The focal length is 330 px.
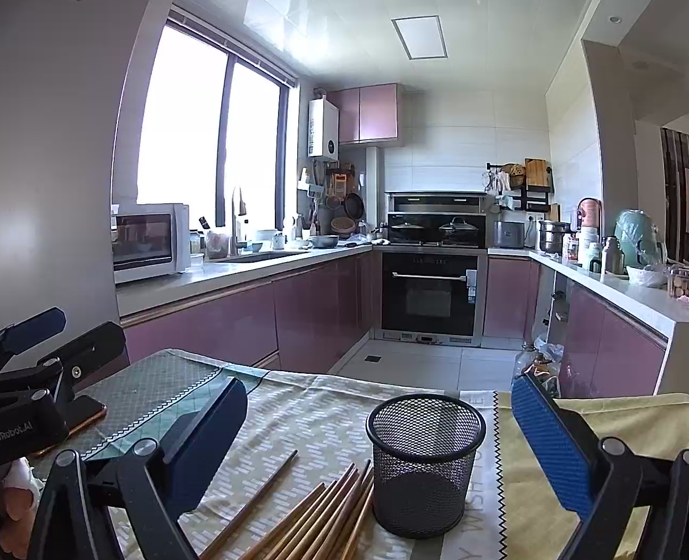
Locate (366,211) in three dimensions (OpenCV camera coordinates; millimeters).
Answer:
(200, -652, 3082)

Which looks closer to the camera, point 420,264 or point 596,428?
point 596,428

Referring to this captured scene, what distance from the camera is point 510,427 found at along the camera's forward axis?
0.325 meters

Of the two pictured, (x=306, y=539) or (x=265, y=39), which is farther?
(x=265, y=39)

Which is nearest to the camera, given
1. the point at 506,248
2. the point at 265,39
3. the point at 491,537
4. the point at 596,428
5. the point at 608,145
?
the point at 491,537

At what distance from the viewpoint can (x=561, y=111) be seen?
6.214 ft

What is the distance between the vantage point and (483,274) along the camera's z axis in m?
2.284

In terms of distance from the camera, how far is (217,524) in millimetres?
207

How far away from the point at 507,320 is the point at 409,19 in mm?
2271

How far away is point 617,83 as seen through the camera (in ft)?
3.767

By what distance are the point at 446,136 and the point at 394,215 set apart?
3.023 ft

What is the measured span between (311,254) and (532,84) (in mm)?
2435

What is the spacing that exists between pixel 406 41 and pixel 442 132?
1.095 meters

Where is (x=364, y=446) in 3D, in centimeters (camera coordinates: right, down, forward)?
(1.9, 18.3, 32.7)

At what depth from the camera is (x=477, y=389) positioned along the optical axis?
1.775m

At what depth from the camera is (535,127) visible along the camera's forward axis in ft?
7.878

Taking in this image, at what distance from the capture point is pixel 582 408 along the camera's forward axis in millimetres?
333

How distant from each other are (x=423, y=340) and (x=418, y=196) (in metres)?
1.275

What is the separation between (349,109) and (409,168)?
804 mm

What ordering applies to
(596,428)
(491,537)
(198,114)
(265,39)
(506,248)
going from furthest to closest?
(506,248) → (265,39) → (198,114) → (596,428) → (491,537)

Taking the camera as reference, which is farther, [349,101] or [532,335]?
[349,101]

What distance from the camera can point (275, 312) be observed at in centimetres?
137.7

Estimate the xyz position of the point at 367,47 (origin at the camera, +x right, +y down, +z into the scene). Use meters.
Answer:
(0.123, -1.702, 1.948)
